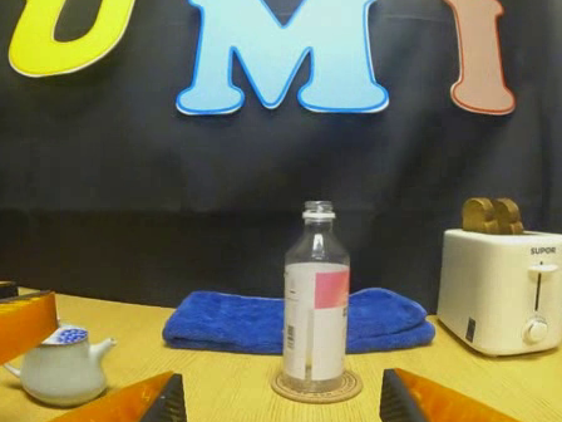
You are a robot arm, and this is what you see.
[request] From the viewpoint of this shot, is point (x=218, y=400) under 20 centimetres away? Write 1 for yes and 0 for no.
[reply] 0
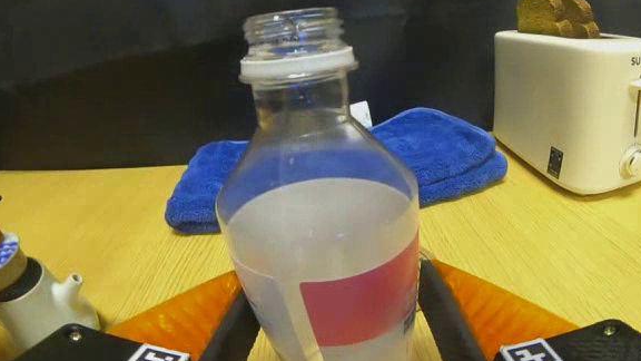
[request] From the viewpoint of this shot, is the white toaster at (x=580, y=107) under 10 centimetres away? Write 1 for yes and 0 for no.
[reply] 0
